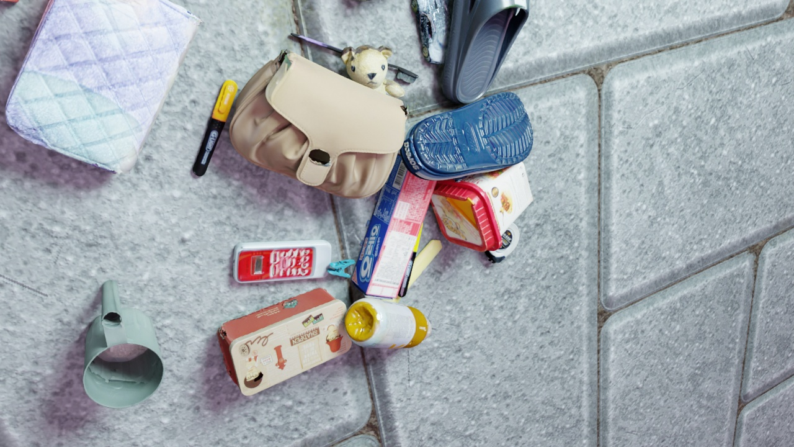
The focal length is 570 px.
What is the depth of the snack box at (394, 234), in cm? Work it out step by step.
Edge pixels: (413, 174), (373, 296)
Actual span across the line of sight: about 18.7 cm
Apparent span = sqrt((413 - 373)^2 + (296 - 174)^2) = 128 px
Depth = focal length * actual span / apparent span = 570 * 18.7 / 128 = 83.3 cm
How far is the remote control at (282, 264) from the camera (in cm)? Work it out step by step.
Edge pixels: (233, 263), (331, 258)
Actual span across the line of sight: about 13.5 cm
Apparent span = sqrt((331 - 233)^2 + (263 - 258)^2) = 98 px
Depth = focal length * actual span / apparent span = 570 * 13.5 / 98 = 78.5 cm
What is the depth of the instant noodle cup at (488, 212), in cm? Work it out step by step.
Edge pixels: (436, 220), (533, 198)
Actual span across the line of sight: about 14.9 cm
Apparent span = sqrt((533 - 436)^2 + (220 - 198)^2) = 99 px
Depth = focal length * actual span / apparent span = 570 * 14.9 / 99 = 85.8 cm
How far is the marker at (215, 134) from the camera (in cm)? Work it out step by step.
Edge pixels: (233, 80), (196, 176)
Actual span across the line of sight: about 12.4 cm
Apparent span = sqrt((233 - 196)^2 + (176 - 80)^2) = 103 px
Depth = focal length * actual span / apparent span = 570 * 12.4 / 103 = 68.6 cm
